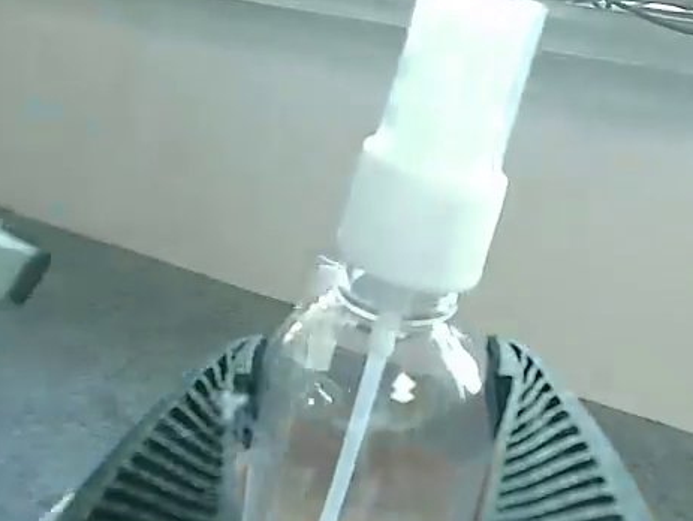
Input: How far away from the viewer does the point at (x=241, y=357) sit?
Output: Roughly 11.8cm.
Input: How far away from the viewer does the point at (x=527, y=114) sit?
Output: Roughly 44.8cm.
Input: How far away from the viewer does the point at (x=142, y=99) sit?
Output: Roughly 59.4cm.
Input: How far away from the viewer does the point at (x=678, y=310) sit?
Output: Roughly 44.2cm.
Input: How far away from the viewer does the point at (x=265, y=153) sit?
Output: Roughly 55.4cm.
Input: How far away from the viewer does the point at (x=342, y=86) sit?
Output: Roughly 50.4cm.
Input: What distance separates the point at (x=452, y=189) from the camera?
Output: Roughly 10.0cm.
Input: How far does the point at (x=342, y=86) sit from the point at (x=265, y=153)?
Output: Roughly 9.1cm.
